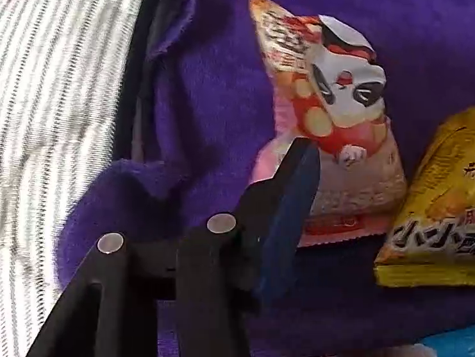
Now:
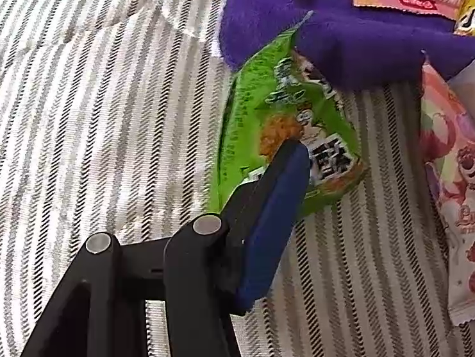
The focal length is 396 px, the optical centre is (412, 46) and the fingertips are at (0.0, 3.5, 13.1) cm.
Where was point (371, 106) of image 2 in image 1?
out of view
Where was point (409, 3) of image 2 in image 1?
[317, 234]
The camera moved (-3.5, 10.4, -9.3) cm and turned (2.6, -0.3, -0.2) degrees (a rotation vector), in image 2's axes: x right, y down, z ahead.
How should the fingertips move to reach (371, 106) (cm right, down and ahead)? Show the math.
Same point in image 1: out of view, so can't triangulate
Depth by eye ≈ 19.3 cm
Right of the camera = (x - centre x) · depth / focal length = (371 - 412) · 19.3 / 396 = -2.0 cm
Down from the camera = (y - centre y) · depth / focal length = (106 - 46) · 19.3 / 396 = 2.9 cm
From the fingertips = (right, down, depth) - fingertips = (-2.0, 2.9, 19.3) - (0.0, 3.5, 13.1) = (-2.0, -0.6, 6.2) cm
Between the fingers? no
